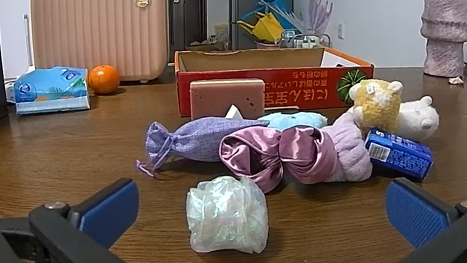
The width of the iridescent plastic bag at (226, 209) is 5.6 centimetres.
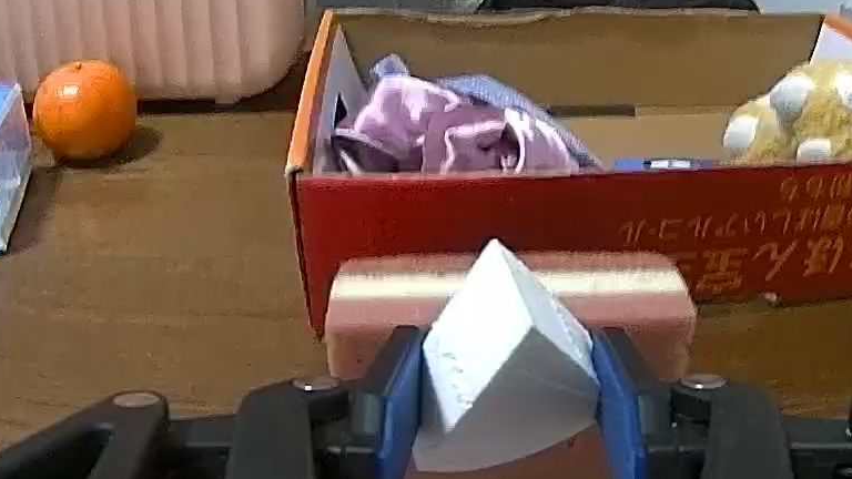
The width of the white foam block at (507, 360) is 2.8 centimetres.
